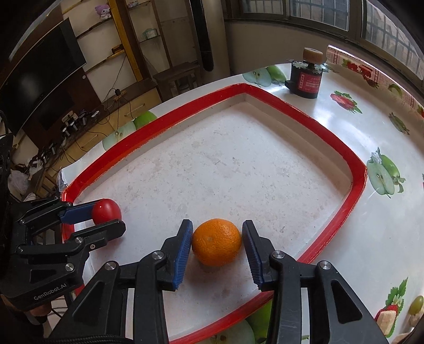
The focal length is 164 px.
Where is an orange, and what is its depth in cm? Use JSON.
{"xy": [216, 242], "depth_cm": 9.9}
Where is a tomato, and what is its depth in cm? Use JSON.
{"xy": [107, 210], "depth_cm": 12.7}
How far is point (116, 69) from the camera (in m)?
1.238
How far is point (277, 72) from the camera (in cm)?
25.2
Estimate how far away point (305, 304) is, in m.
0.089
